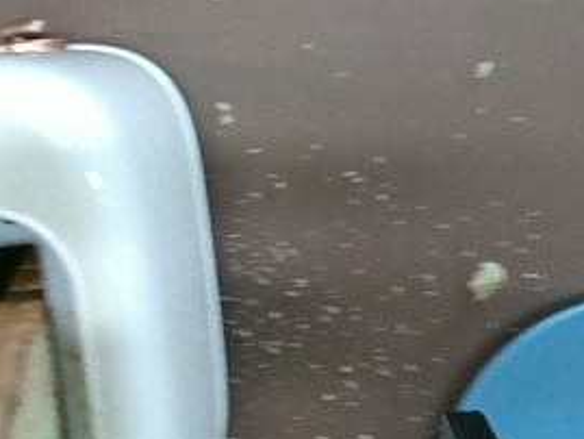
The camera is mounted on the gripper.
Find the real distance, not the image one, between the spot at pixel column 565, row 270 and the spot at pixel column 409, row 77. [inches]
4.9 in

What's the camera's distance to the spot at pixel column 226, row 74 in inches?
16.2 in

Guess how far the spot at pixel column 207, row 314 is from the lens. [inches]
15.4 in

